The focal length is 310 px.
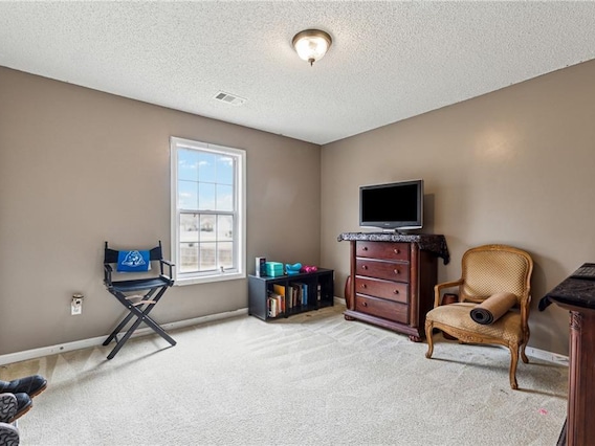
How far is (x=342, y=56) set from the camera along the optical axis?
2425 millimetres

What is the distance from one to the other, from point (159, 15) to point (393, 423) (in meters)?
2.91

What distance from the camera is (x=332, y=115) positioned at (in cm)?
371

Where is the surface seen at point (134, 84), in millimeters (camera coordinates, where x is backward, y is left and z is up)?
(-2960, 1531, 1310)

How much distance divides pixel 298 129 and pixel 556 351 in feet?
12.0

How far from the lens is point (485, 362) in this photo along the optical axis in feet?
8.56

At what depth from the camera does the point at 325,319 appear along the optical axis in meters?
3.84

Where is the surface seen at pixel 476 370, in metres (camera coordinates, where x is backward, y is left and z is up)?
(-2.48, -1.46, -1.20)

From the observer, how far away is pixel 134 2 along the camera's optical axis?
1881 millimetres

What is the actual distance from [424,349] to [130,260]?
304 centimetres

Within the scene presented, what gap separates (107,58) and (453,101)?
3257 millimetres

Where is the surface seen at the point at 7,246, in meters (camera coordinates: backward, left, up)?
(-2.69, 2.45, -0.20)

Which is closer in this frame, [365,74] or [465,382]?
[465,382]

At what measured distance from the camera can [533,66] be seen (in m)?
2.53

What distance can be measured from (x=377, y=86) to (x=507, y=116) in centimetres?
129

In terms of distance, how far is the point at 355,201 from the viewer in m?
4.44

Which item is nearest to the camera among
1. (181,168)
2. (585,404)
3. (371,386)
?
(585,404)

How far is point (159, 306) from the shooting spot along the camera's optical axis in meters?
3.47

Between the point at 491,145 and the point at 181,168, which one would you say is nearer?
the point at 491,145

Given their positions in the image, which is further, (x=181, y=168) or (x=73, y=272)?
(x=181, y=168)

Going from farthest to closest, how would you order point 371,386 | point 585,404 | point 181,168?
point 181,168
point 371,386
point 585,404

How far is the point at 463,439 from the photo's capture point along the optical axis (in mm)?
1684

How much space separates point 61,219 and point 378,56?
124 inches
